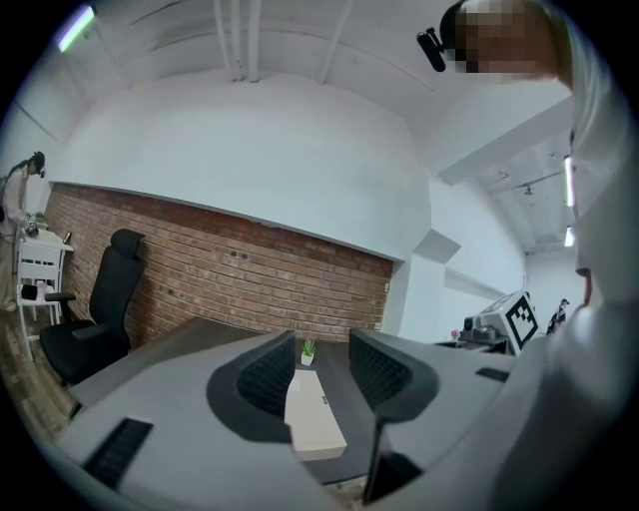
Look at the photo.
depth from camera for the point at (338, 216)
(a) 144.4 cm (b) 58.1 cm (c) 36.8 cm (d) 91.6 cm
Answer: (d)
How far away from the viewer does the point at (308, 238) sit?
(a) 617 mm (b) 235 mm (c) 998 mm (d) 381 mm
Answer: (c)
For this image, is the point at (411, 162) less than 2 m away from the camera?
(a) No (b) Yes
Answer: (b)
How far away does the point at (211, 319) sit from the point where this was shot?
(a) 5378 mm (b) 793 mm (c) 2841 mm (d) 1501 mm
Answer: (b)
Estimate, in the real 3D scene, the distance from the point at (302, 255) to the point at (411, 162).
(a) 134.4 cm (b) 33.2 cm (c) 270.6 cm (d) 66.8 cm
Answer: (a)
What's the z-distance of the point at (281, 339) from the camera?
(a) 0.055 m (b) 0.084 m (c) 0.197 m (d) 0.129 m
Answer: (b)
